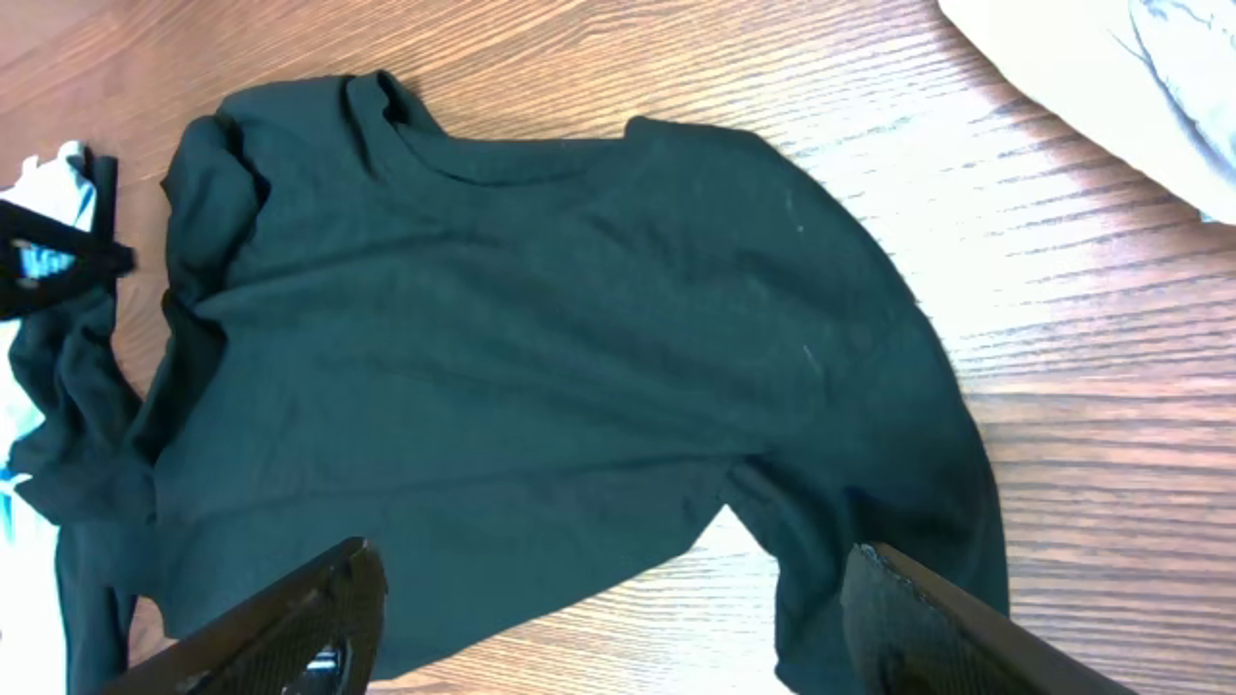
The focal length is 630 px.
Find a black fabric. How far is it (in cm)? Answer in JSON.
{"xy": [533, 346], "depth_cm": 35.1}
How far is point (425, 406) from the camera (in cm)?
38.6
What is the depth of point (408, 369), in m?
0.392
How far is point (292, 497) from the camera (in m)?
0.436
